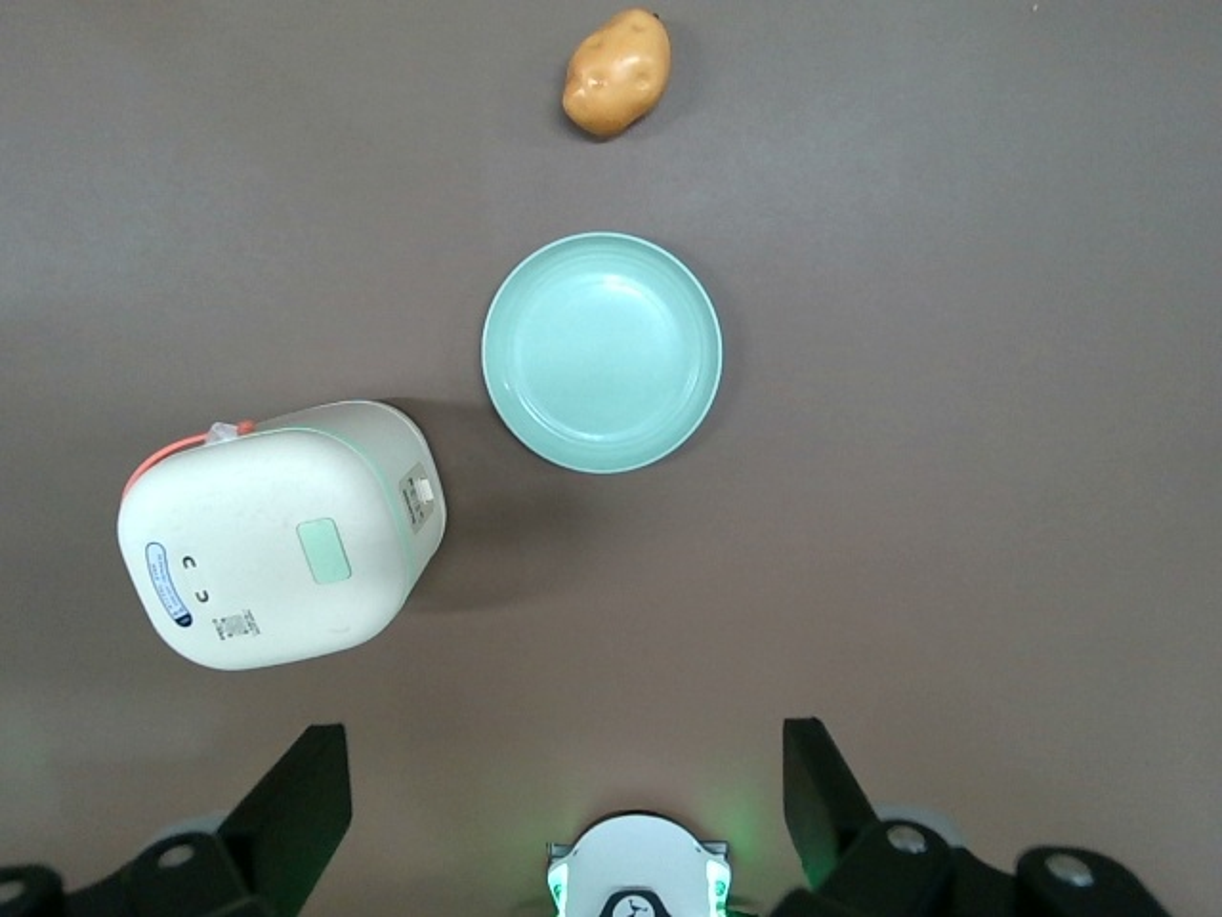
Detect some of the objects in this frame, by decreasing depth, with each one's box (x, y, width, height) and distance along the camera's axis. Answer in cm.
1. turquoise plate: [483, 233, 239, 241]; 62.2 cm
2. brown potato: [561, 8, 109, 131]; 52.5 cm
3. white rice cooker: [118, 401, 329, 270]; 48.6 cm

